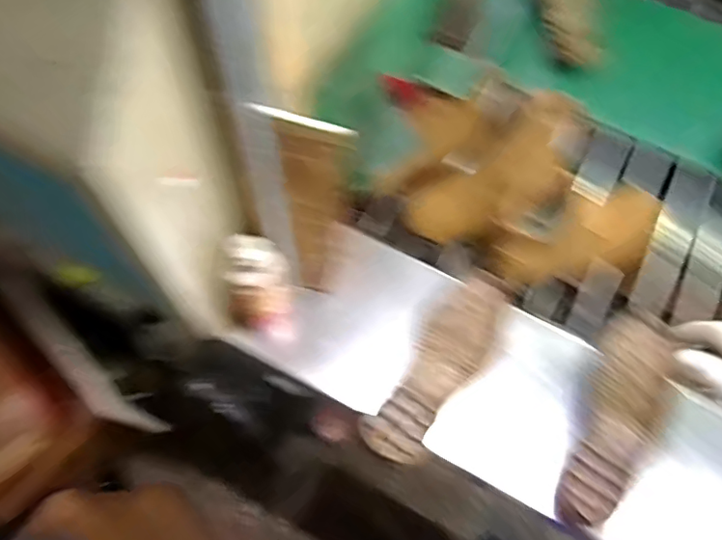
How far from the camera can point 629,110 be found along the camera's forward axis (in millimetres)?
977

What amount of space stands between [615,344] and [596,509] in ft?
0.751

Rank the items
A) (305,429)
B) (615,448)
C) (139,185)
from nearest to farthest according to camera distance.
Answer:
(139,185) < (615,448) < (305,429)

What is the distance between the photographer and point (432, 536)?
1.300 metres

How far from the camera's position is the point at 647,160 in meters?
0.995

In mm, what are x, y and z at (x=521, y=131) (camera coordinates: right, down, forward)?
(224, -193, 778)

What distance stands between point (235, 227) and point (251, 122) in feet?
0.599

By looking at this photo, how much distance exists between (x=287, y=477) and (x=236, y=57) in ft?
4.024

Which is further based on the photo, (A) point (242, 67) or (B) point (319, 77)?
(B) point (319, 77)

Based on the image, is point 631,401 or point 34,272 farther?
point 34,272

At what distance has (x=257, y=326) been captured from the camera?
2.472 ft

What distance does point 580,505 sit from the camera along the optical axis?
66.1cm

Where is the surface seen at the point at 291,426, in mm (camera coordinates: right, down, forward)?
(-182, 413, 1443)

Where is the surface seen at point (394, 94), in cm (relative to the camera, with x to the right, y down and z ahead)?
(4.7, -25.2, 79.6)

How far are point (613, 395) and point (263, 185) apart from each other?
53.4cm

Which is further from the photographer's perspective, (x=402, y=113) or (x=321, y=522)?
(x=321, y=522)

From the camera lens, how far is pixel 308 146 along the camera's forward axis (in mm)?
496

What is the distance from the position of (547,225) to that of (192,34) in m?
0.547

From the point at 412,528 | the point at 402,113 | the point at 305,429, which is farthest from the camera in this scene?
the point at 305,429

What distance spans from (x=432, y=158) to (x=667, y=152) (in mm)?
427

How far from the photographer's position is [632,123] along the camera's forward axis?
0.982 metres

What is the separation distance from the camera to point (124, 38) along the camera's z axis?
36.3cm

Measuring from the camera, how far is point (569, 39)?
3.334 ft
